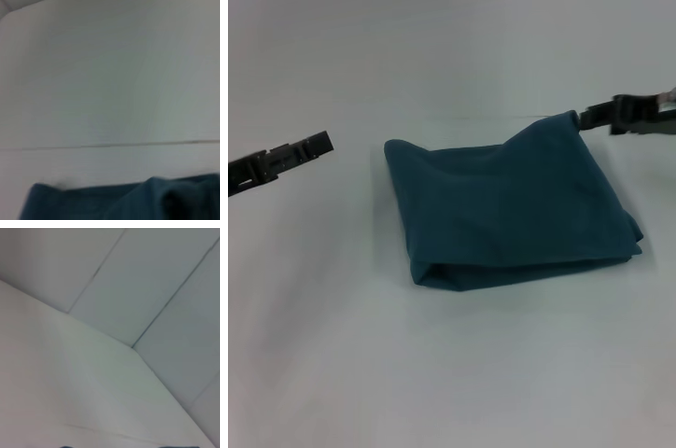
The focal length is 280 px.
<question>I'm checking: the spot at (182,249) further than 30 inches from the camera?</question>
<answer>yes</answer>
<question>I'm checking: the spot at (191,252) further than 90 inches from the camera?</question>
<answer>no</answer>
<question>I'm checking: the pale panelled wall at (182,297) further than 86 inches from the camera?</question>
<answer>no</answer>
